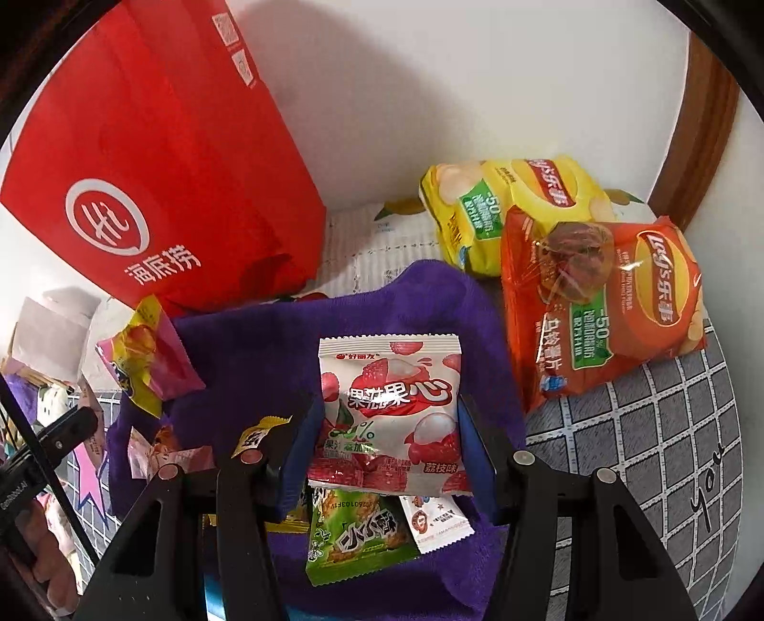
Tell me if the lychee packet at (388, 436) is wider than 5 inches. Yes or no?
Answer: No
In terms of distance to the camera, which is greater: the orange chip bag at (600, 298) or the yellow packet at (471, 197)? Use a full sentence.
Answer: Comparing how far the orange chip bag at (600, 298) and the yellow packet at (471, 197) are from the camera, the farther is the yellow packet.
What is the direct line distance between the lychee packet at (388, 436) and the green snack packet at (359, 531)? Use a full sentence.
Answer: The straight-line distance between the lychee packet at (388, 436) and the green snack packet at (359, 531) is 2.6 inches.
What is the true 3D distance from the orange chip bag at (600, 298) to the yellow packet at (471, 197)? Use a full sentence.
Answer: The estimated distance from the yellow packet at (471, 197) to the orange chip bag at (600, 298) is 4.4 inches.
